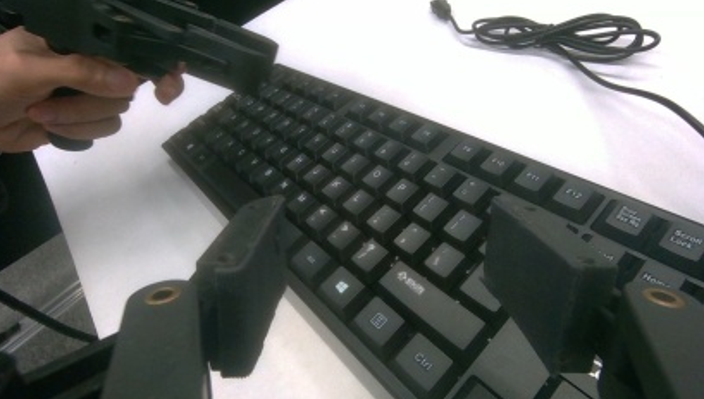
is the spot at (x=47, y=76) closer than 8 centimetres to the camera no
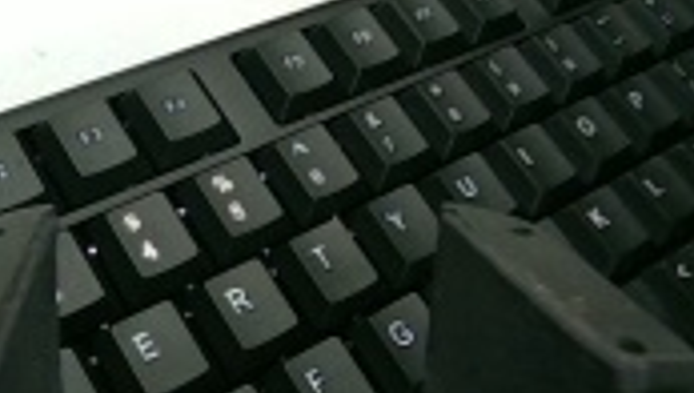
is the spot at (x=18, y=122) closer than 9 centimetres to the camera no
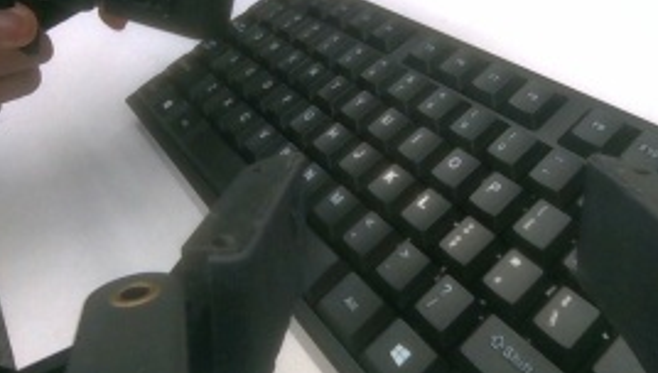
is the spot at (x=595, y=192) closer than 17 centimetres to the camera yes
